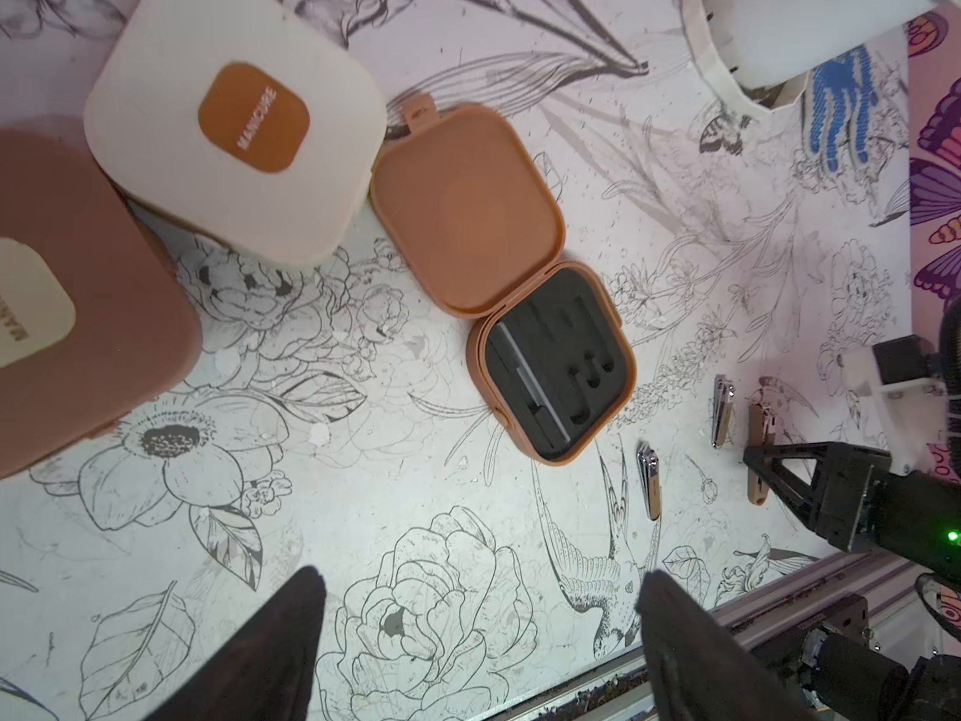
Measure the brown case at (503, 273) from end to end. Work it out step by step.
Physical size ≈ 23.0 cm
Edges: (406, 104), (596, 433)
Size in pixels = √((596 − 406)² + (433 − 104)²) = 380 px
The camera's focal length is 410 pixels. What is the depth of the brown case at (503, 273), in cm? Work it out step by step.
Depth = focal length × physical size ÷ size in pixels = 410 × 23.0 ÷ 380 = 24.8 cm
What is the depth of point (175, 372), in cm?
17.9
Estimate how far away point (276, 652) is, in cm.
7.3
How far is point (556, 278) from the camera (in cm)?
27.6
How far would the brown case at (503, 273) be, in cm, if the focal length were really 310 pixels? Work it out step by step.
Depth = focal length × physical size ÷ size in pixels = 310 × 23.0 ÷ 380 = 18.8 cm
